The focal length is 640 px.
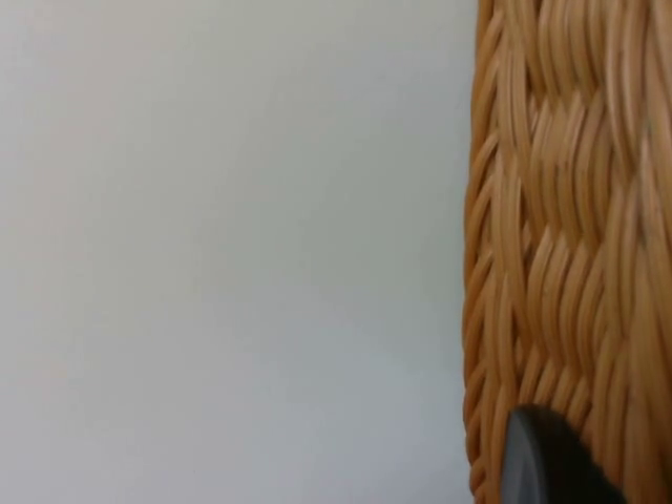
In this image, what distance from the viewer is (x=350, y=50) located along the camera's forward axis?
0.275m

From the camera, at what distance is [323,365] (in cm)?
28.7

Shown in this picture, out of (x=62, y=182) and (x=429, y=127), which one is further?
(x=429, y=127)

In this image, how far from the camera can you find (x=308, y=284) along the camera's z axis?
28.0 cm

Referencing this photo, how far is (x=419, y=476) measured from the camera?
31.3 centimetres

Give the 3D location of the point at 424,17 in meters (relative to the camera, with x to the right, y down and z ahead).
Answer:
(0.038, -0.109, 0.287)

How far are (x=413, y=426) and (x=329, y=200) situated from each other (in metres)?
0.117

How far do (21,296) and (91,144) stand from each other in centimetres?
6.1

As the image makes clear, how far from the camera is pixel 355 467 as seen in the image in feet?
0.982

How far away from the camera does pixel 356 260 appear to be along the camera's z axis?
0.288 m

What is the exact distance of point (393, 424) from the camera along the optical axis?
30.4cm

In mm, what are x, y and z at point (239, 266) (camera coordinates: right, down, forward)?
(-41, 1, 267)

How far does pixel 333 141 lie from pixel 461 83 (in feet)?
0.227

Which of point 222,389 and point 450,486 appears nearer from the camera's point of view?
point 222,389

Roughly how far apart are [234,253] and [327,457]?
4.05 inches

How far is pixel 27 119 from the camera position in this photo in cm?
23.2

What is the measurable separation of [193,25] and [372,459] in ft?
0.667

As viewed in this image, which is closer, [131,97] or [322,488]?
[131,97]

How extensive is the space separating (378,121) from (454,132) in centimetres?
3.9

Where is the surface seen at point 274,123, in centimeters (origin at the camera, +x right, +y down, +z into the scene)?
(-2.7, -5.8, 26.6)

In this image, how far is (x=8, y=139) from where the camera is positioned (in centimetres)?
23.0
